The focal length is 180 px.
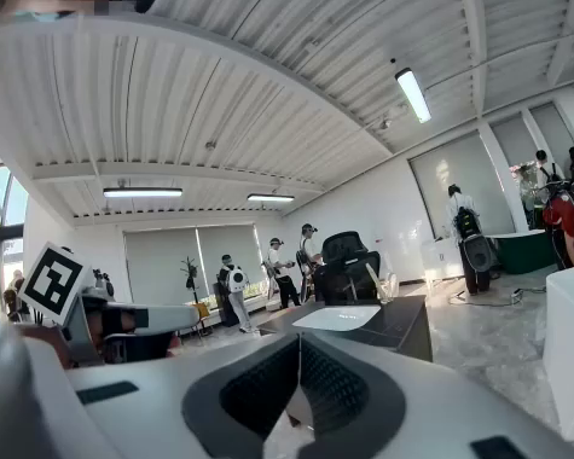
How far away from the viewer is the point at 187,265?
3.746 m

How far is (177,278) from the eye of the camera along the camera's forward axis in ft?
12.539

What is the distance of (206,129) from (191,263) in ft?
10.258

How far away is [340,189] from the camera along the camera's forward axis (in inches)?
174.28

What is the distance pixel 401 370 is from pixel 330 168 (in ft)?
13.565

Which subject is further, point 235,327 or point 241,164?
point 235,327

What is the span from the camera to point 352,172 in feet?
13.179

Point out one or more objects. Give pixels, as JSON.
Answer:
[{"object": "cup", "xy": [383, 286]}]

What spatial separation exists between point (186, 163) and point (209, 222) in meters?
2.113

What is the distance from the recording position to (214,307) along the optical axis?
4.024 m

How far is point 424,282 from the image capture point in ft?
9.809

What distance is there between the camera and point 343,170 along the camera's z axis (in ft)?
13.337

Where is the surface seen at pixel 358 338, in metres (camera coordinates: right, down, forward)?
(0.234, 0.364, 0.515)

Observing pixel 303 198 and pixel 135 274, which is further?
pixel 303 198

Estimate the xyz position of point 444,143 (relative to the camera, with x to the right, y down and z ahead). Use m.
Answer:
(2.977, -1.768, 2.657)

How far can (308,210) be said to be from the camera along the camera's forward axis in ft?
16.930

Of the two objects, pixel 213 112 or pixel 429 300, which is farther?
pixel 429 300

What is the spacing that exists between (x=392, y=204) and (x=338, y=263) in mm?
3110
